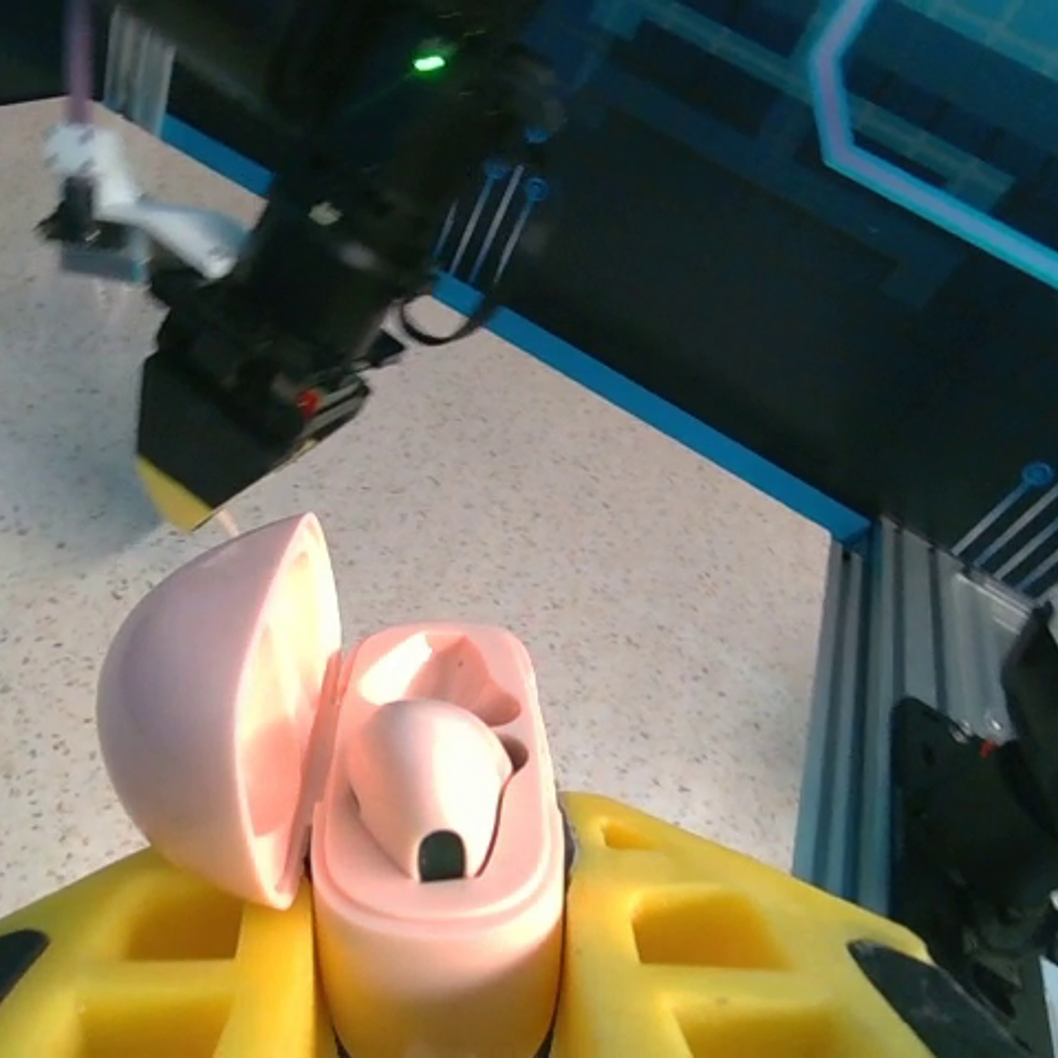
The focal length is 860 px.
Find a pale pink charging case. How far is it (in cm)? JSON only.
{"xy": [234, 704], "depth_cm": 6.0}
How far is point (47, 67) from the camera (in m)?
0.678
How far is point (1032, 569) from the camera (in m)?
0.649
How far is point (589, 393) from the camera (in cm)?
65.1
